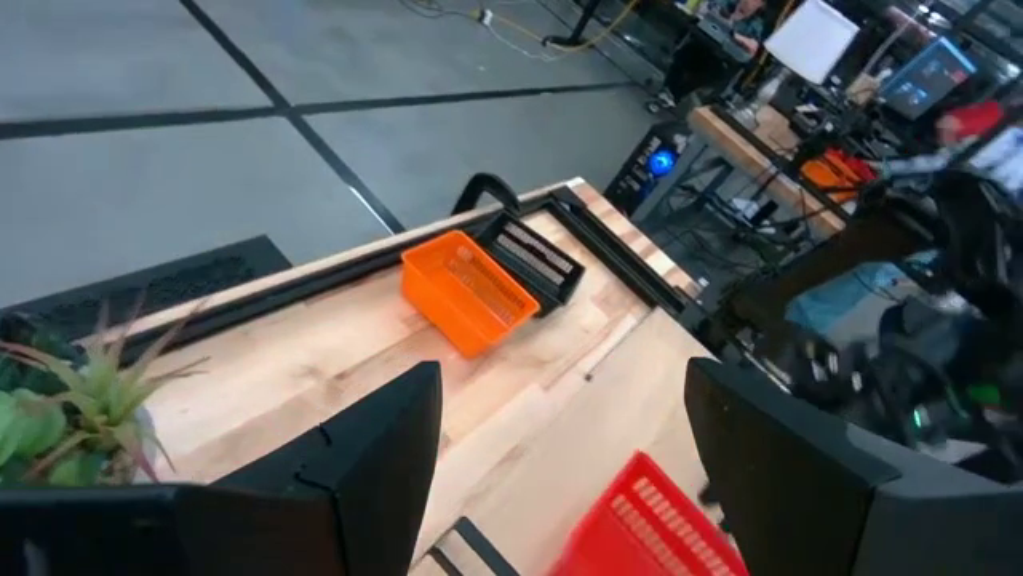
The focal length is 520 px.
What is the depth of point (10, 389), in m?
0.261
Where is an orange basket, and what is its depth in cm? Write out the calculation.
Pixel: (453, 272)
Edge pixels: (418, 247), (505, 334)
Span in pixels = sqrt((505 - 418)**2 + (334 - 247)**2) = 123 px
Physical span ~ 15.4 cm
Distance = focal length * physical span / span in pixels = 520 * 15.4 / 123 = 65.1 cm
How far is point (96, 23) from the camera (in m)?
1.979
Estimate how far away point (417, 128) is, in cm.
257.3
